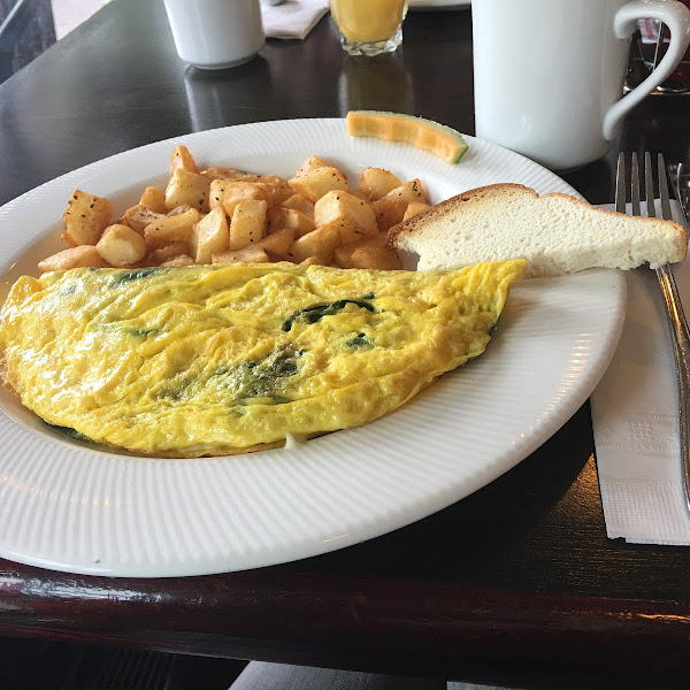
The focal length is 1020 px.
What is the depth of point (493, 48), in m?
0.42
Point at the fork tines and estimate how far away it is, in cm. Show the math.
Pixel: (638, 186)
Edge pixels: (621, 152), (656, 216)
Size in pixels = √((656 − 621)² + (216 − 152)²) = 73 px
True size ≈ 2.9 cm
Depth = focal length × true size / size in pixels = 1020 × 2.9 / 73 = 40.5 cm
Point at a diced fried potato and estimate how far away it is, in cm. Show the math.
Pixel: (73, 259)
Edge pixels: (38, 263), (100, 255)
Size in pixels = √((100 − 38)² + (263 − 255)²) = 63 px
True size ≈ 2.6 cm
Depth = focal length × true size / size in pixels = 1020 × 2.6 / 63 = 42.1 cm
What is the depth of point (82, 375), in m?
0.35
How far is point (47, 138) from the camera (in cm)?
55.1
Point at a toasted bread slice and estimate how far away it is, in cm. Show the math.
Pixel: (536, 232)
Edge pixels: (391, 228), (685, 242)
Size in pixels = √((685 − 391)² + (242 − 228)²) = 294 px
True size ≈ 11.0 cm
Depth = focal length × true size / size in pixels = 1020 × 11.0 / 294 = 38.2 cm
